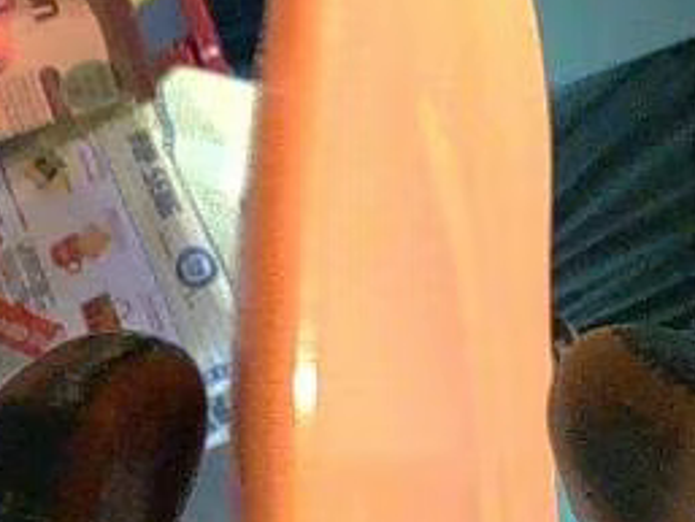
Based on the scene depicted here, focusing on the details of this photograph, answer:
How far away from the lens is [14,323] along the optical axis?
42.2 centimetres

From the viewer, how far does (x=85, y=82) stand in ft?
1.235

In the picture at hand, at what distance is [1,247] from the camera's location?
0.433m

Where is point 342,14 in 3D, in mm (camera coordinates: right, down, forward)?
(0, -20, 88)

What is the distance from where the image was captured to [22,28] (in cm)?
36.0

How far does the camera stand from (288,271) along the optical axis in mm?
80

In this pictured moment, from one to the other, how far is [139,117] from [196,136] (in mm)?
28

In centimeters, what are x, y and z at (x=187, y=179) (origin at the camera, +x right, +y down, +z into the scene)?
(-6.5, -3.3, 44.8)

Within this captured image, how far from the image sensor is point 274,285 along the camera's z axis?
0.261 ft

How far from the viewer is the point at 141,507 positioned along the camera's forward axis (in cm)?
8.4

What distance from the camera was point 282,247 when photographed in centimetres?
8.0

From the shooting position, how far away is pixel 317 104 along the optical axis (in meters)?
0.083

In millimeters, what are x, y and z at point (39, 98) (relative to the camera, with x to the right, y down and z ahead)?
(-106, -56, 373)
